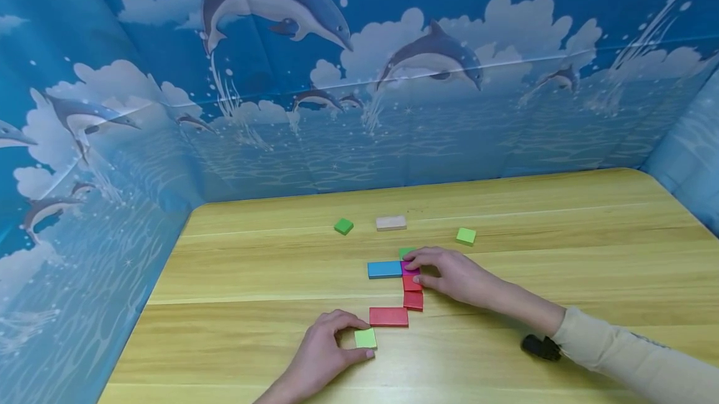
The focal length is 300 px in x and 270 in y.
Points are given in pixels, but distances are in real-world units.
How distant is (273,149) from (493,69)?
0.392 m

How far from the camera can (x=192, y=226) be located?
2.217ft

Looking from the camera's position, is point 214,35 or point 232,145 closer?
point 214,35

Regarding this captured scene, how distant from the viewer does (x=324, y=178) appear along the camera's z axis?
2.119 ft

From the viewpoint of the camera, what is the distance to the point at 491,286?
0.411 metres

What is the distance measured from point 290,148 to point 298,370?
1.300 feet

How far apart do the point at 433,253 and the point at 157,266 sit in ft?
1.808

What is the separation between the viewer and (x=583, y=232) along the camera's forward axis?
56.1 centimetres

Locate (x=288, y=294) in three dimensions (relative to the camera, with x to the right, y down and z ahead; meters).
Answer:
(-0.130, 0.187, 0.534)

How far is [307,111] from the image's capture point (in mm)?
479

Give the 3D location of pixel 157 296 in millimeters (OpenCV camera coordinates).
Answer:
(-402, 210, 566)

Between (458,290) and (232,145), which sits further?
(232,145)

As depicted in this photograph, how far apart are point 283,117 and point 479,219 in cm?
42.5

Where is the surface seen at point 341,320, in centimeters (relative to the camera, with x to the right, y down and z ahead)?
(-2.8, 19.8, 44.8)

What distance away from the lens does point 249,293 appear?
54.5 cm

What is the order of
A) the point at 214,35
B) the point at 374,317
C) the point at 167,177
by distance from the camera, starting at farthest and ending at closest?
the point at 167,177
the point at 374,317
the point at 214,35

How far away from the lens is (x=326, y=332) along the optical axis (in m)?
0.417

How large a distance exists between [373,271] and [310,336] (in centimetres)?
16.8

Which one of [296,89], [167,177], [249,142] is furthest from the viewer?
[167,177]

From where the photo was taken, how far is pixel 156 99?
47.7 centimetres

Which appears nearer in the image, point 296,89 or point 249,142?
point 296,89

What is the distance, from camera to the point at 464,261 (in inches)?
17.89

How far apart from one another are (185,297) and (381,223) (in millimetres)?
416
